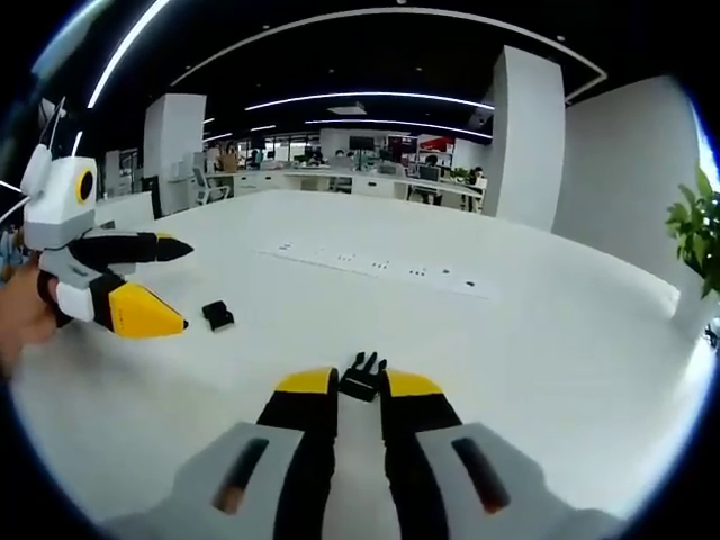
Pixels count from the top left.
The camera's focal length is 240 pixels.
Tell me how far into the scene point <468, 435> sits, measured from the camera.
5.8 cm.

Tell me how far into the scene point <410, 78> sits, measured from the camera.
288.6 cm.

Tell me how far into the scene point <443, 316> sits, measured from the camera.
19.8 cm.

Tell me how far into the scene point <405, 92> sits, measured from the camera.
341.8 cm.

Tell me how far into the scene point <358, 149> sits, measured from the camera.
425.6 cm.

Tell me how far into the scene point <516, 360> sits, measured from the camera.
14.8 cm.

